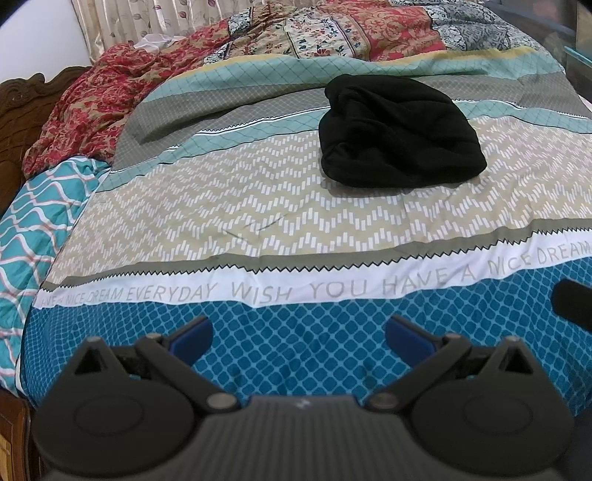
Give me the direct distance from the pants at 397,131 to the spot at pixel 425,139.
Around 39 mm

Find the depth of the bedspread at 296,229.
Around 318 mm

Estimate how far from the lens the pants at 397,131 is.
Around 306 mm

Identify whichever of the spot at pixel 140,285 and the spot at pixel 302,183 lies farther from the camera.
The spot at pixel 302,183

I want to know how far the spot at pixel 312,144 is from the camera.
Around 423 mm

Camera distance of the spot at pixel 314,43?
Around 523 mm

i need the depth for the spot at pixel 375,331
Around 230 mm

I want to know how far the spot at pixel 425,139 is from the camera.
Around 307 mm

